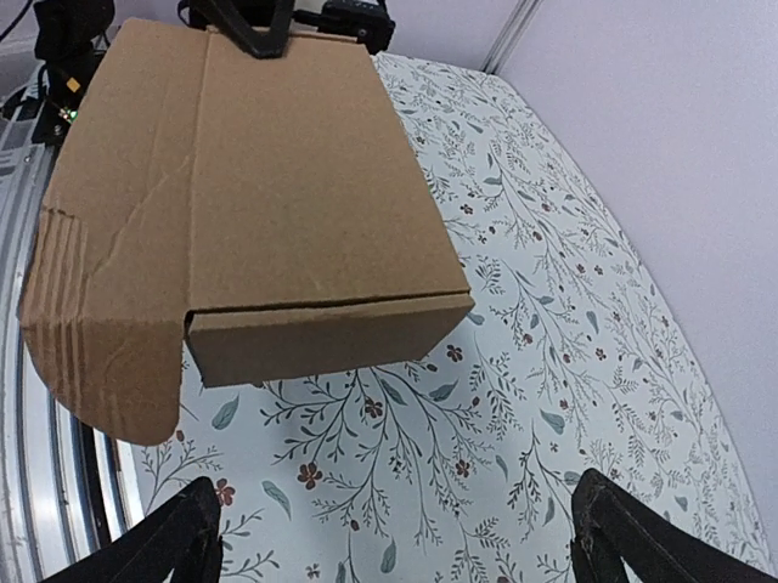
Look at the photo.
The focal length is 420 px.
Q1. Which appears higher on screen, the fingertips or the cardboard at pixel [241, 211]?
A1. the cardboard at pixel [241, 211]

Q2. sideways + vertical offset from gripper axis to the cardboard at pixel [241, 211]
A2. left by 0.048 metres, up by 0.057 metres

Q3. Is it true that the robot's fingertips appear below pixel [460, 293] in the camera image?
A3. yes

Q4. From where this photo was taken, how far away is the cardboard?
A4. 0.125 metres

